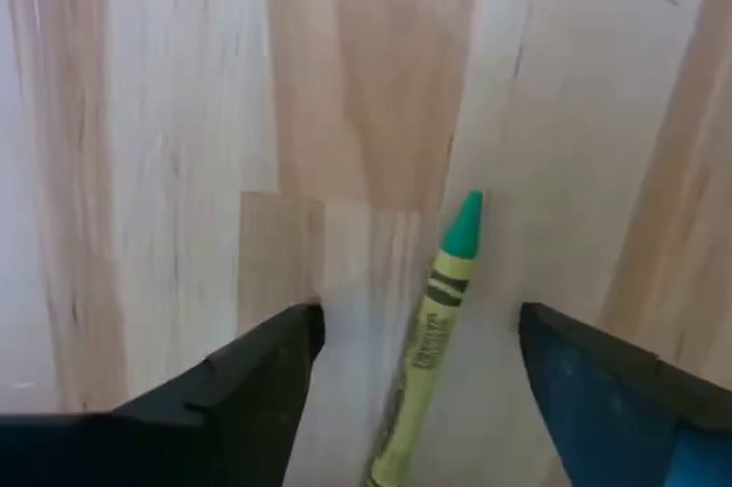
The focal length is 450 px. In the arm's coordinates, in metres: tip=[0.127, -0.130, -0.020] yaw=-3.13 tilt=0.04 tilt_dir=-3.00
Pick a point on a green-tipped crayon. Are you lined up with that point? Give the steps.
Green-tipped crayon: pixel (430, 336)
Where the gripper would land: (417, 322)
Gap right in the image ≈ 0.001 m
Gap up in the image ≈ 0.003 m
Image right, in the arm's axes = (cos(yaw), sin(yaw)) = (cos(-3.13), sin(-3.13)) = (-1.000, -0.012)
Image up, in the arm's axes = (-sin(yaw), cos(yaw)) = (0.012, -1.000)
Move = gap right * image right + gap up * image up = 0.001 * (-1.000, -0.012) + 0.003 * (0.012, -1.000) = (-0.001, -0.003) m
Goal = tip + move = (0.127, -0.130) + (-0.001, -0.003) = (0.126, -0.133) m
Distance to move = sqrt((-0.001)^2 + (-0.003)^2) = 0.003 m
Lined up (within 0.02 m)? 0.003 < 0.02, so yes
